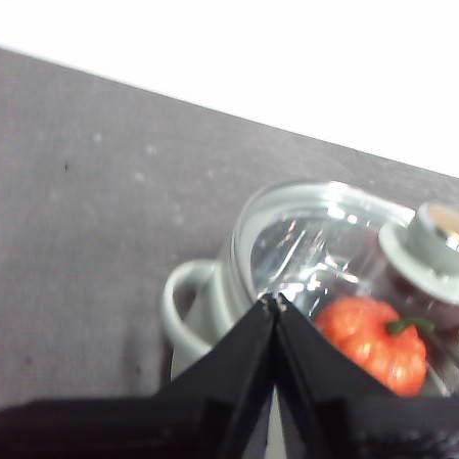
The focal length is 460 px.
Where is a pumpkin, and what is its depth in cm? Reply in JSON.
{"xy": [373, 341], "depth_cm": 30.4}
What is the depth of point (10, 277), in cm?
36.6
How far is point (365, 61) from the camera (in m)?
0.833
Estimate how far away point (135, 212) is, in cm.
49.5
